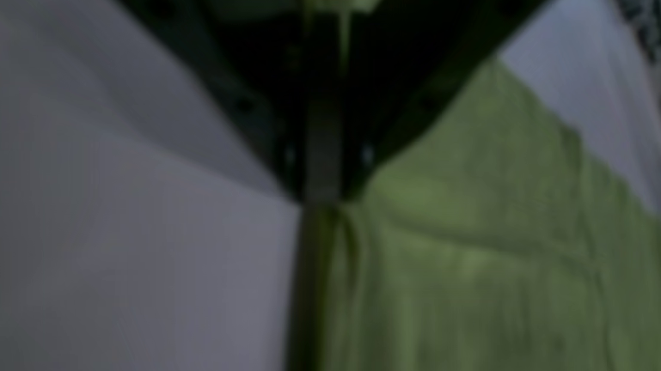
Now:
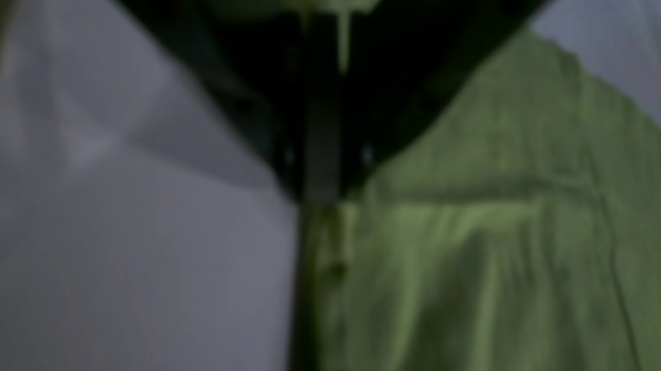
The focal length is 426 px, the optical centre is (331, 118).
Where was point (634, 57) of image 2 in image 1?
[597, 103]
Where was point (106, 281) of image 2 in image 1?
out of view
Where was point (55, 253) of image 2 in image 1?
out of view
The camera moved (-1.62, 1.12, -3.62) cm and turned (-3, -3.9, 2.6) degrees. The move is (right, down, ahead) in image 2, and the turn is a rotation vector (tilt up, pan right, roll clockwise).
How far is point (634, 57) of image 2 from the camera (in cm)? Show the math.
Match in image 1: (597, 103)
Lens distortion: too large to triangulate
Depth ≈ 42.1 cm
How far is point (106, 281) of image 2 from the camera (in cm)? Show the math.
Match in image 1: out of view, so can't triangulate
Depth ≈ 8.3 cm
